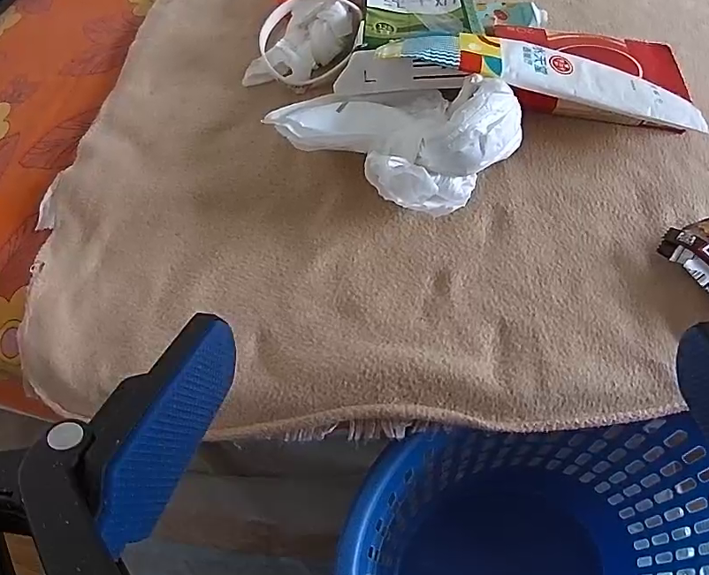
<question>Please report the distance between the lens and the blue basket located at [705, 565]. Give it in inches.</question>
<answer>11.1 in</answer>
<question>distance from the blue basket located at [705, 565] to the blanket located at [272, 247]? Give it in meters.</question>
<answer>0.344 m</answer>
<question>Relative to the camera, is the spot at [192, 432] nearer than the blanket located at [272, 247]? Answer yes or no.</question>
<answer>Yes</answer>
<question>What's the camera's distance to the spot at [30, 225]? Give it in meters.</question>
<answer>0.288 m</answer>
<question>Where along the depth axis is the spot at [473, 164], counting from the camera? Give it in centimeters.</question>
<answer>23.7 cm</answer>
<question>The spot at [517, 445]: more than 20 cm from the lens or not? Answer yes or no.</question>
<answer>Yes</answer>
